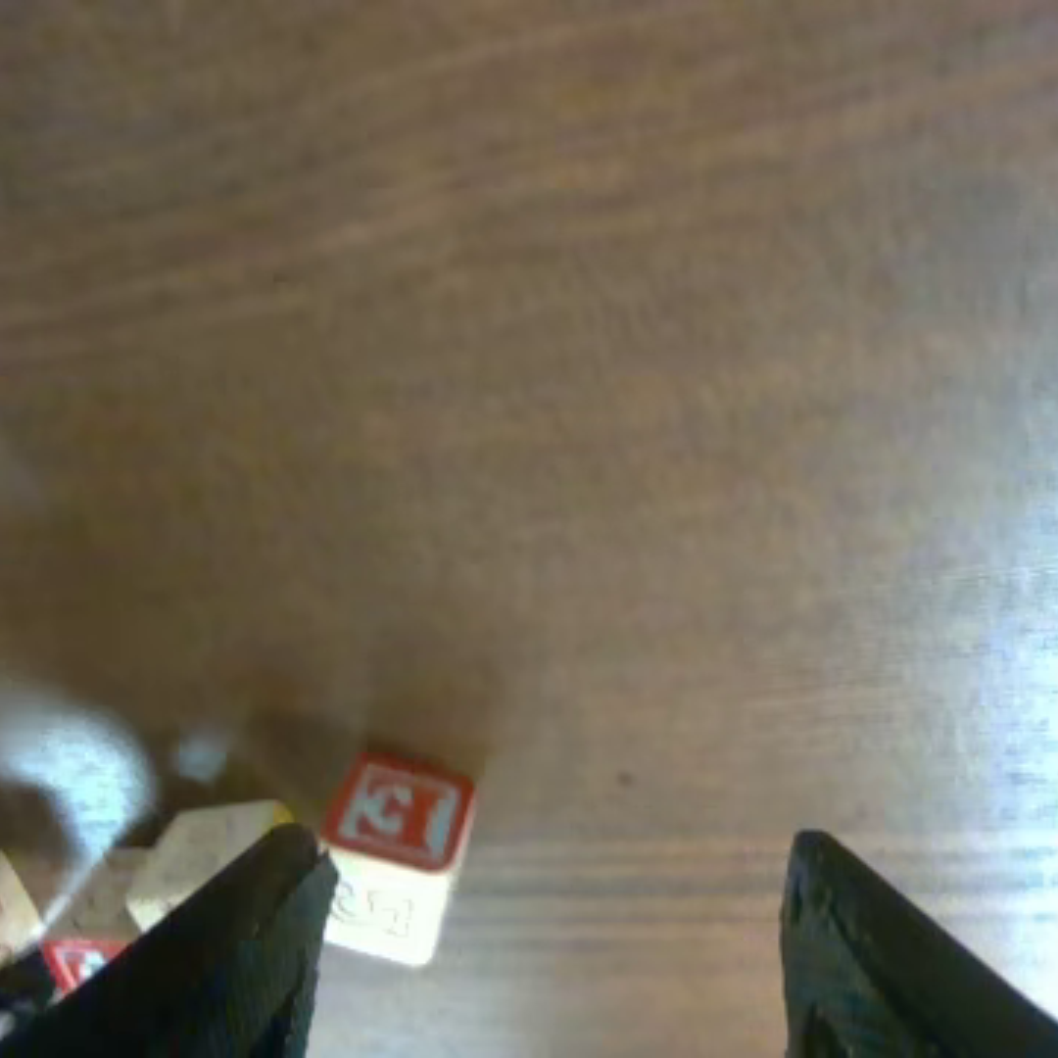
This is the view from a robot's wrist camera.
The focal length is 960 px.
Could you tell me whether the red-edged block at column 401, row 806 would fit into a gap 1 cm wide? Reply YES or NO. NO.
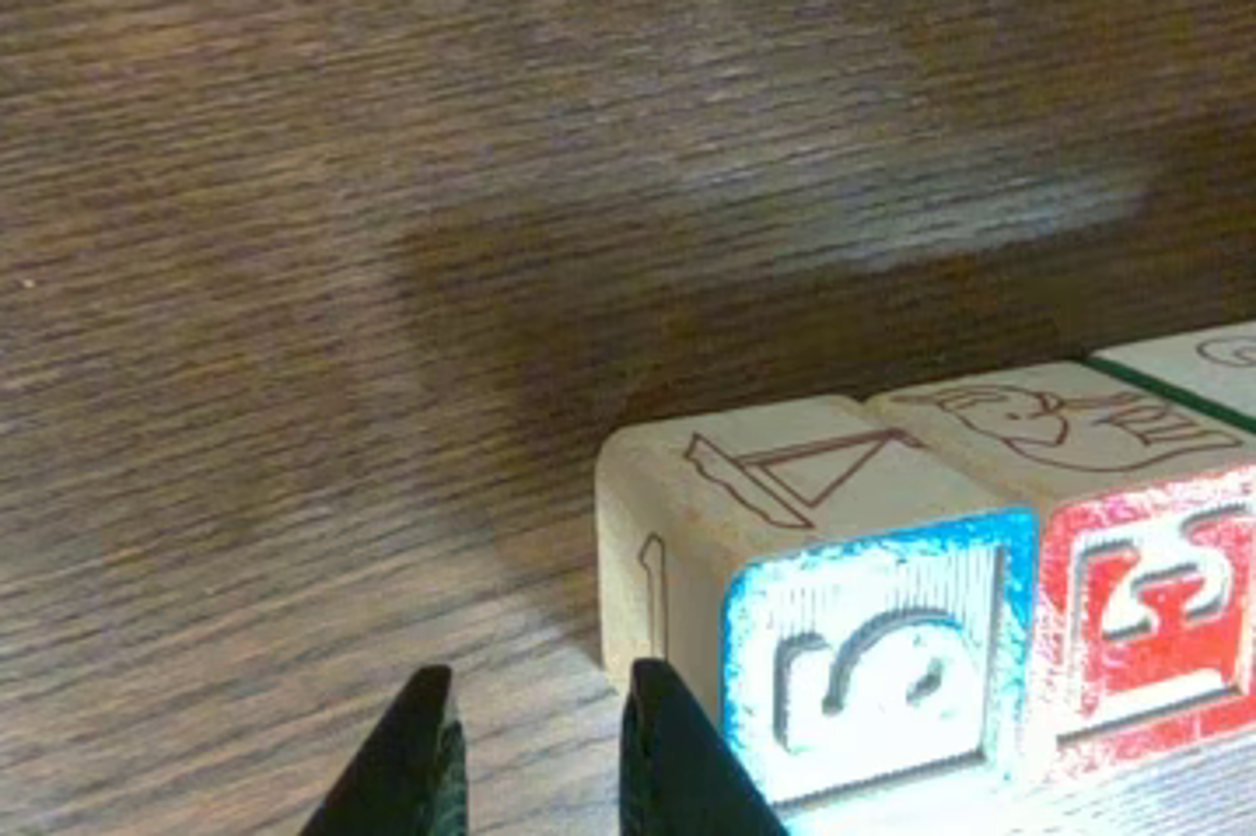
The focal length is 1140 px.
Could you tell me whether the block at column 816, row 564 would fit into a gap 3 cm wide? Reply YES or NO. NO.
